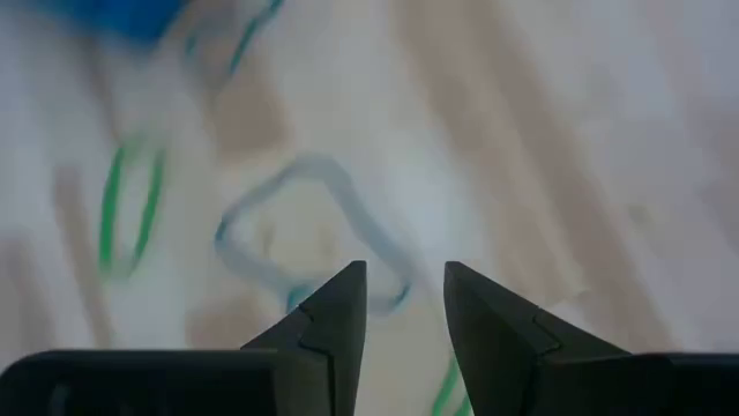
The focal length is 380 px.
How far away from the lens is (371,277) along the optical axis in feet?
0.713

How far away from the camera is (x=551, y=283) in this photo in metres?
0.228

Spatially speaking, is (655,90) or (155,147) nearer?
(155,147)

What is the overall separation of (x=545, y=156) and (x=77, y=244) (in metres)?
0.285

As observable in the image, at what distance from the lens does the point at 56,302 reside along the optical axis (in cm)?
19.8

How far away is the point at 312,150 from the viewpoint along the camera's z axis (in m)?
0.230

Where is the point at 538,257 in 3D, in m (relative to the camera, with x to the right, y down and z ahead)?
(0.104, 0.029, 0.230)

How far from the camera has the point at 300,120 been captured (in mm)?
234

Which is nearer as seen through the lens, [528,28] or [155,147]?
[155,147]

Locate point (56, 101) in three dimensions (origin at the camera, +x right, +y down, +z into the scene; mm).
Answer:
(-187, -65, 220)

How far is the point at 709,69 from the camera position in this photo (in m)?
0.275

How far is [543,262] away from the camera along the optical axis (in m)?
0.230

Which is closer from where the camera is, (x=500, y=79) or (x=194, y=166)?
(x=194, y=166)

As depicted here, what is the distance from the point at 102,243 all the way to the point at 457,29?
0.854ft

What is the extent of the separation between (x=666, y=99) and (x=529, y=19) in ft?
0.374

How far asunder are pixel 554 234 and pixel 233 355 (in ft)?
0.779

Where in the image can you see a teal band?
(313, 232)

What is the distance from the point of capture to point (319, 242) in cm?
21.9
